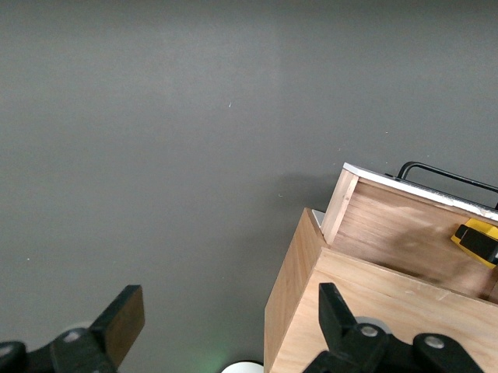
Please tell me how far I should go up or down in the gripper frame to center on the black bar handle at pixel (403, 171). [millimetres] Roughly is fine. Spell it out.

Up sixty-four millimetres

Please estimate how far the black bar handle at pixel (403, 171) lies ahead of the gripper tips along its pointing axis. [millimetres] Roughly is fine. Spell it out.

Three hundred millimetres

How far laterally do the gripper fingers have to travel to be aligned with the black bar handle at pixel (403, 171)? [millimetres] Roughly is fine. Spell it out.

Right two hundred forty-one millimetres

